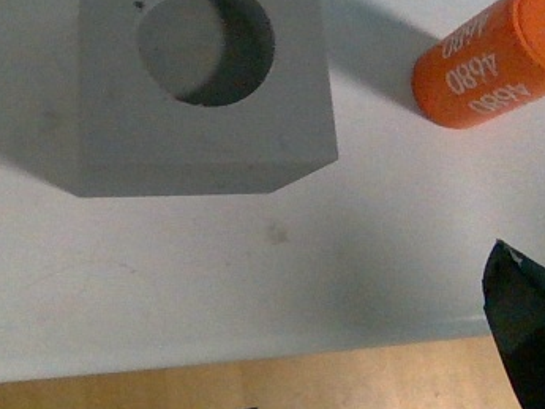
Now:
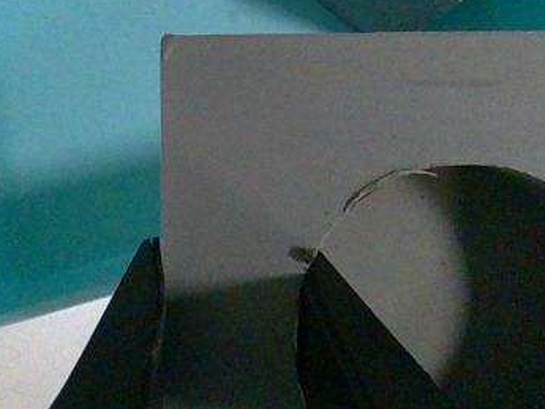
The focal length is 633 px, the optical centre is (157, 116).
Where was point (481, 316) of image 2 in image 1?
moved
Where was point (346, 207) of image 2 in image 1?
moved
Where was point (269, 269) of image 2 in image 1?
moved
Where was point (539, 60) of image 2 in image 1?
moved
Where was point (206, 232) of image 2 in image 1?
moved
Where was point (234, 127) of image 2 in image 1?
moved
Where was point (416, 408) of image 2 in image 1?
on the gripper
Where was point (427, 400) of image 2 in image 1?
on the gripper
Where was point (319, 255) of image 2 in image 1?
on the gripper
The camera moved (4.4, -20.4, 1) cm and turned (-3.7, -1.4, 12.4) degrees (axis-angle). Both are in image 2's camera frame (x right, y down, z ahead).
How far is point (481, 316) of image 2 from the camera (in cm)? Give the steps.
Match in image 1: it moved, so can't triangulate
Estimated depth ≈ 10.3 cm
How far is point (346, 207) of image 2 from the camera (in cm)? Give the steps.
Match in image 1: it moved, so can't triangulate
Estimated depth ≈ 9.0 cm
